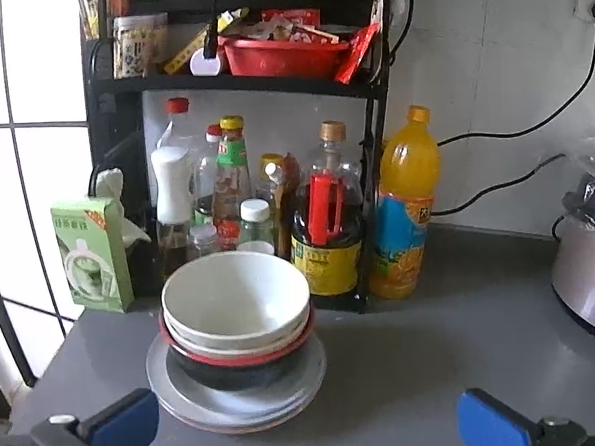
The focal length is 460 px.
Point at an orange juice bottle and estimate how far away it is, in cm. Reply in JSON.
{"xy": [409, 163], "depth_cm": 58.0}
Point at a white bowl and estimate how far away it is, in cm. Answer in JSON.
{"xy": [232, 299], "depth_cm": 52.7}
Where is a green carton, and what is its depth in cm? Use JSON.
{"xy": [86, 225], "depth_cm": 55.4}
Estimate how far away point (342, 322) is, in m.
0.65
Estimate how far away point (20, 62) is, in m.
0.73
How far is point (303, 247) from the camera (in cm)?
62.6
